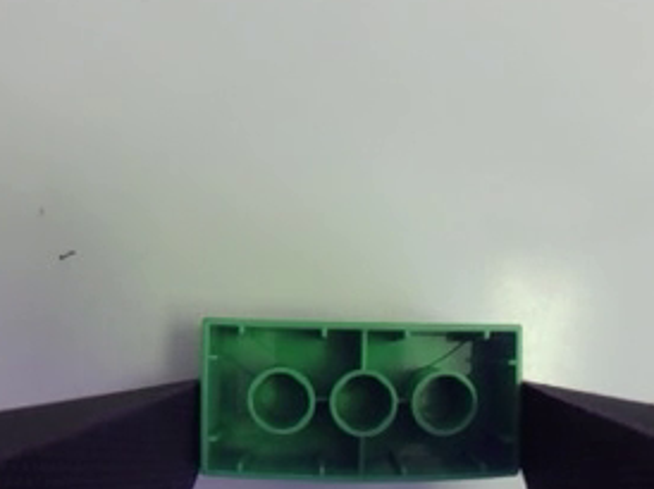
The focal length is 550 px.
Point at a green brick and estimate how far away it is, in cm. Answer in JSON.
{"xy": [344, 401], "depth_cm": 10.4}
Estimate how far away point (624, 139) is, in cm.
15.1
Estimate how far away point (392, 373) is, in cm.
10.9
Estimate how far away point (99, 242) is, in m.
0.126
